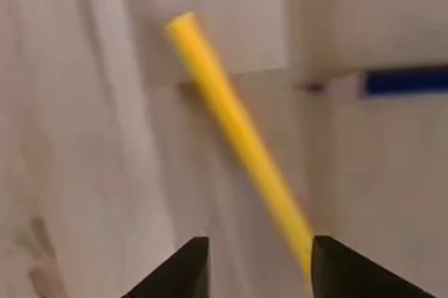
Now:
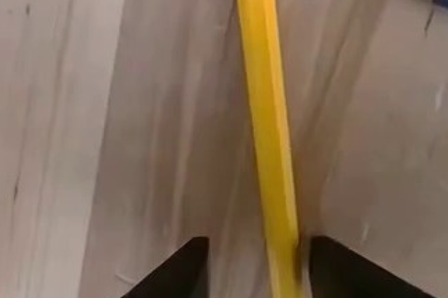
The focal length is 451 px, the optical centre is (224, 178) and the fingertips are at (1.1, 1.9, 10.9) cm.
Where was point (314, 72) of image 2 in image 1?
[303, 170]
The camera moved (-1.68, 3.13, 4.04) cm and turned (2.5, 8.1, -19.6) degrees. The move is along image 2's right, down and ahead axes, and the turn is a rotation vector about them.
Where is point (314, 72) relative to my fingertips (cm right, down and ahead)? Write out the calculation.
Match in image 1: (303, 170)
Lens distortion: small
Without the rotation = (303, 170) rotated by (-2.5, -8.1, 19.6) degrees = (235, 205)
Disparity in y = 205 - 72 = 133 px
Pixels from centre = 205 - 178 = 27 px
Depth = (focal length * move down - pixels from centre * move ahead) / disparity = (451 * 3.13 - 27 * 4.04) / 133 = (1411.63 - 109.08) / 133 = 1302.55 / 133 = 9.8 cm
Right of the camera = (x - centre x) * depth / focal length = (314 - 224) * 9.8 / 451 = 2.0 cm
Down from the camera = (y - centre y) * depth / focal length = (72 - 178) * 9.8 / 451 = -2.3 cm
From the fingertips = (right, down, depth) - fingertips = (2.0, -2.3, 9.8) - (1.1, 1.9, 10.9) = (0.9, -4.2, -1.1) cm
Would the fingertips close on that exact spot? no
